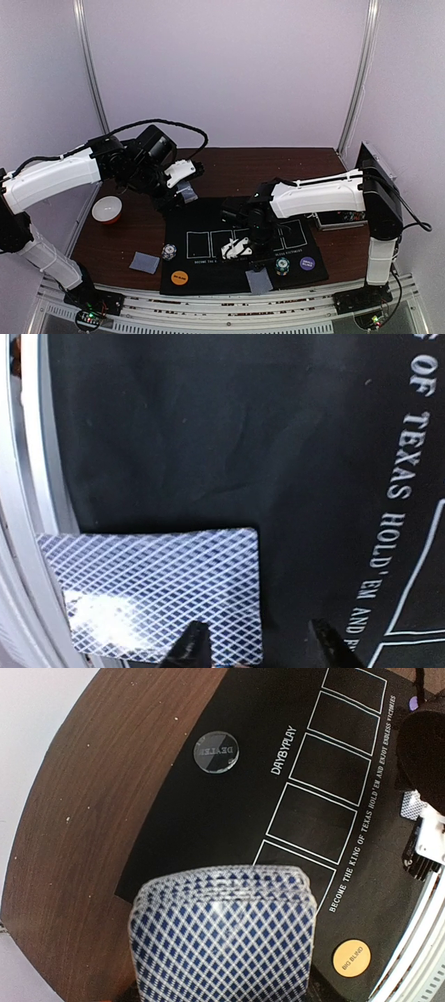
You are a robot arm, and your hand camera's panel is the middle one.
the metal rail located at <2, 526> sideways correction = 14 cm left
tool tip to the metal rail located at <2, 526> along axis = 4 cm
